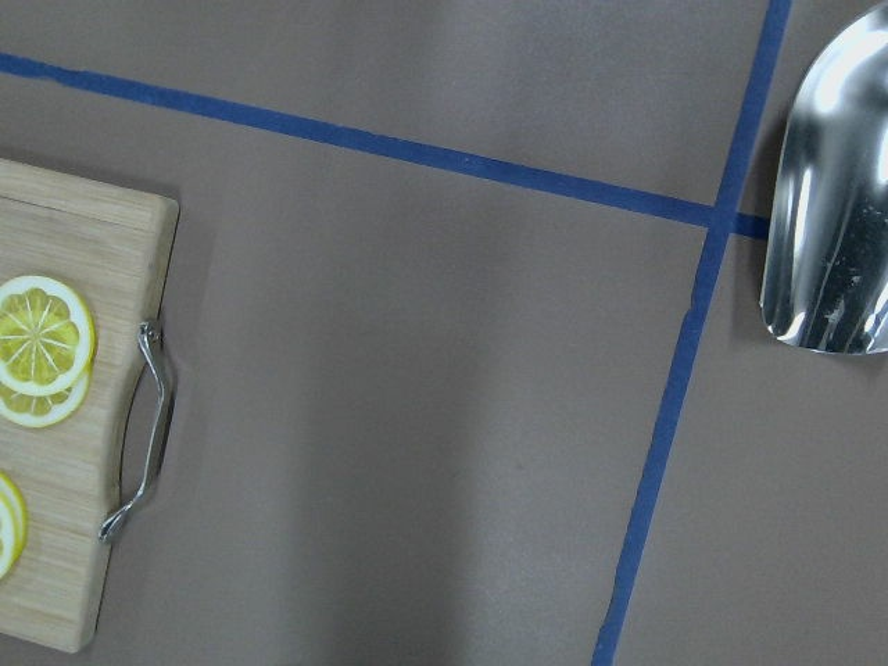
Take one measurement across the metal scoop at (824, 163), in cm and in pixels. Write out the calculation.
Real span ≈ 12.7 cm
Edges: (824, 50), (824, 351)
Span in the image = 351 - 50 = 301 px
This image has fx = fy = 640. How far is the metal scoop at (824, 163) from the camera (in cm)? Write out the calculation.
Distance = focal length × real span / span in the image = 640 × 12.7 / 301 = 27.0 cm
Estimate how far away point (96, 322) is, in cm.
31.4
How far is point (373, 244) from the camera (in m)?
0.317
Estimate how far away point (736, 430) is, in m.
0.304
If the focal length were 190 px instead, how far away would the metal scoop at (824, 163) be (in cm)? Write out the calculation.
Distance = focal length × real span / span in the image = 190 × 12.7 / 301 = 8.0 cm
